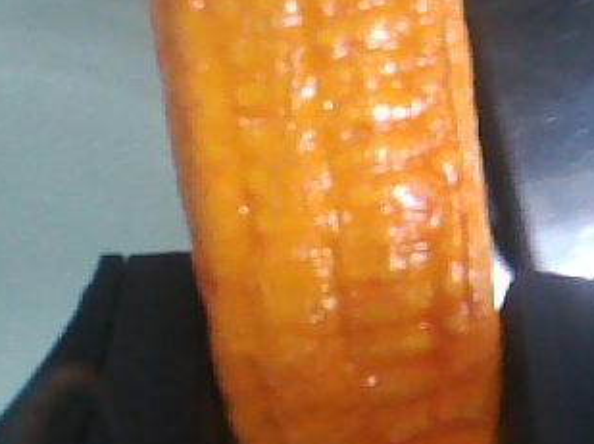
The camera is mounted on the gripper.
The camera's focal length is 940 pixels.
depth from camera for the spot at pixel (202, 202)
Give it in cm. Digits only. 9.3
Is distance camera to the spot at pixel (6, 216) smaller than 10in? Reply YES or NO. YES
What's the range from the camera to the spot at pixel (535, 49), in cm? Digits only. 18.2
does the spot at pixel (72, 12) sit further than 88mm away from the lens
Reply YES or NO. YES
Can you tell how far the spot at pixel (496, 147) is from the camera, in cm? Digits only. 18.3
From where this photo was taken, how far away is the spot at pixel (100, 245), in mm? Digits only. 207
